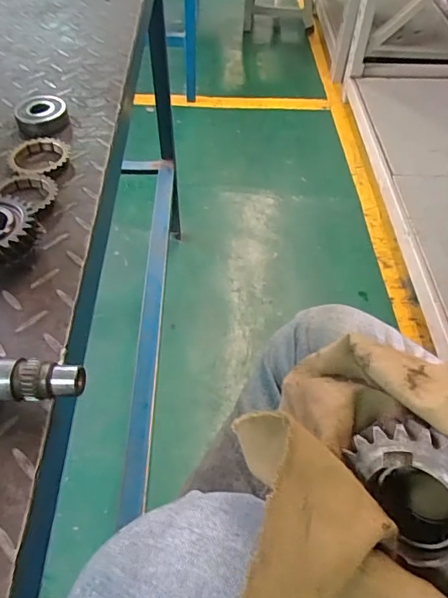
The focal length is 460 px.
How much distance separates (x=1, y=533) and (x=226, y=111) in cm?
189.5

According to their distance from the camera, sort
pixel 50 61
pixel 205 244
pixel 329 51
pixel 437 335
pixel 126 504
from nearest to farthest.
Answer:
pixel 50 61 < pixel 126 504 < pixel 437 335 < pixel 205 244 < pixel 329 51

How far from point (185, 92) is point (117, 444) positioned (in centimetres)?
156.4

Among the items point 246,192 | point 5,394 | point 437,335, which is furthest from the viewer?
point 246,192

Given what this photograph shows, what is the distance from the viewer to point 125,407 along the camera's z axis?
3.290ft

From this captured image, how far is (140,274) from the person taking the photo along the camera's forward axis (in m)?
1.278

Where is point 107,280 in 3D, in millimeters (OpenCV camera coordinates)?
(-313, -50, 1243)

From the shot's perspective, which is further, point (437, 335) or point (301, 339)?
point (437, 335)

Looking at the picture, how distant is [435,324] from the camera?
1.104 metres

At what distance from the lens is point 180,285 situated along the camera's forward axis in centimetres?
123.4

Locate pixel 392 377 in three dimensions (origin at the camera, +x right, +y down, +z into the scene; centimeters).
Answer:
(6.1, 2.9, 16.8)

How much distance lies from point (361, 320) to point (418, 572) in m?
0.351

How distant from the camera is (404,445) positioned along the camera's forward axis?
0.151 metres

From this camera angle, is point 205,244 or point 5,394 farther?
point 205,244

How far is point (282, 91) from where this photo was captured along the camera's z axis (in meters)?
2.391

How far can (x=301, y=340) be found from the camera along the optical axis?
0.482 meters

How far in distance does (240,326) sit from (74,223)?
815mm

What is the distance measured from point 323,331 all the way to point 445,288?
0.772 meters

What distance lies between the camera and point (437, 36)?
7.620 ft

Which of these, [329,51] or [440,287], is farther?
[329,51]

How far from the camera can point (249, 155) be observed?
5.527 feet

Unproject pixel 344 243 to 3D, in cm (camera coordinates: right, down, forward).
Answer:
(36.5, -16.8, 140.5)
